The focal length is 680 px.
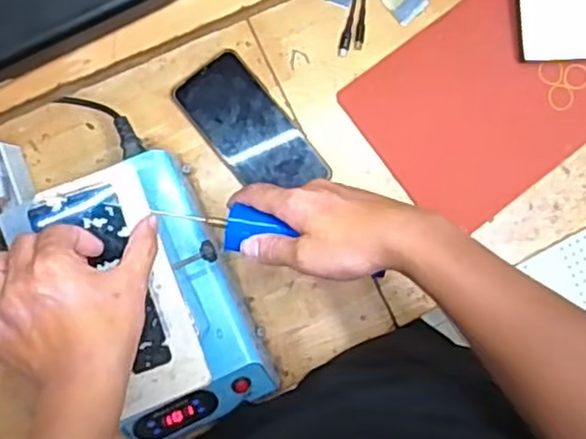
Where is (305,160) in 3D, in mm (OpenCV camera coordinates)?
(15, -60, 685)

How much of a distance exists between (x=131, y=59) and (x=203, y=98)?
14.91 inches

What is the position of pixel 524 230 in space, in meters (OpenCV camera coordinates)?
(0.243, 0.011, 0.687)

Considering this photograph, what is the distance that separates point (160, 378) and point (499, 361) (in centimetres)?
27.5

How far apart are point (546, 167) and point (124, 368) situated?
44.9 cm

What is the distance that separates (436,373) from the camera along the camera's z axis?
1.768 feet

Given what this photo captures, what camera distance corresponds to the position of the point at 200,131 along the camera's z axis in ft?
2.251

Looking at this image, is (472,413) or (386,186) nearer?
(472,413)

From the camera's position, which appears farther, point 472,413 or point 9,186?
point 9,186

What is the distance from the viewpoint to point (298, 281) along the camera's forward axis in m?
0.694

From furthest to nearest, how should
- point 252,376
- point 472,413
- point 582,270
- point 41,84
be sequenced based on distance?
point 582,270, point 252,376, point 472,413, point 41,84

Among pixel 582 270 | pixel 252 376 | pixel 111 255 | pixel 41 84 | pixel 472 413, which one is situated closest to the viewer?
pixel 41 84

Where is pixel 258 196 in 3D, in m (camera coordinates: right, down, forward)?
(-0.026, -0.019, 0.546)

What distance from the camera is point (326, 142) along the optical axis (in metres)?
0.694

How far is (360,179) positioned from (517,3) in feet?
0.791

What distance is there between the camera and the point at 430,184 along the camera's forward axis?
69.2 cm

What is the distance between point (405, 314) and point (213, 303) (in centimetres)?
19.8

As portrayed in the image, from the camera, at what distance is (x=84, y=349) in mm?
475

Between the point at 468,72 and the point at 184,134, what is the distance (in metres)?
0.294

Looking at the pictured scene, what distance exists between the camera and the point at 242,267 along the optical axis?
69.6cm

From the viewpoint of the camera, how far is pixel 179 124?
0.692 m

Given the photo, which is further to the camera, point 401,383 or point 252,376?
point 252,376

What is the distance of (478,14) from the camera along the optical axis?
667mm
